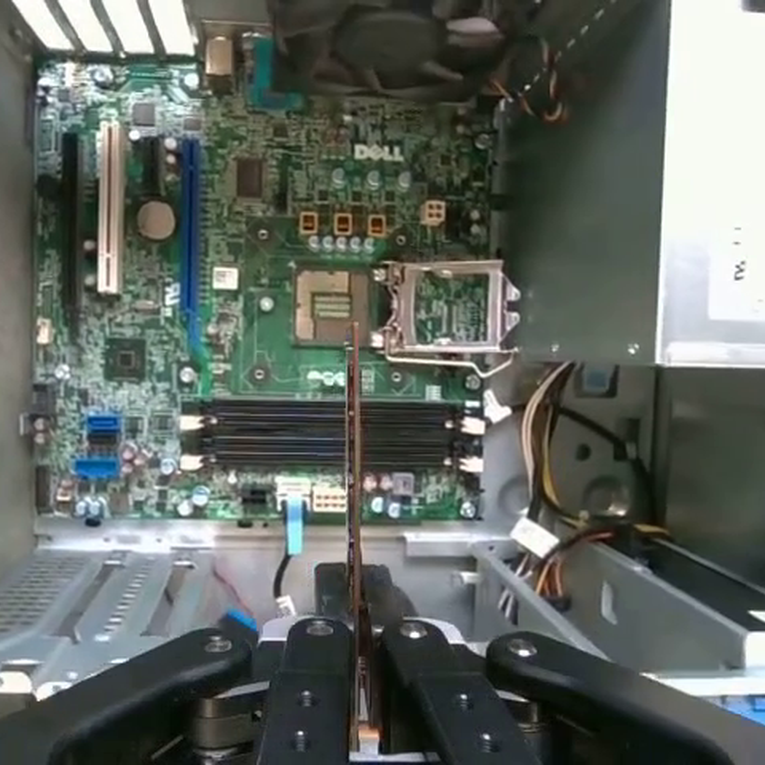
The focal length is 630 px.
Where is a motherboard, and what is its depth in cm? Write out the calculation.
Pixel: (223, 219)
Endpoints: (260, 520), (265, 39)
Size in pixels = sqrt((265 - 260)^2 + (520 - 39)^2) = 481 px
Physical size ≈ 24.7 cm
Depth = focal length * physical size / size in pixels = 630 * 24.7 / 481 = 32.4 cm
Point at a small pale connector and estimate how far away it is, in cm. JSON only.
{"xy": [432, 211], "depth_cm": 33.4}
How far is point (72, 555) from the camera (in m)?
0.339
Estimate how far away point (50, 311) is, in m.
0.335
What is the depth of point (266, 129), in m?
0.337
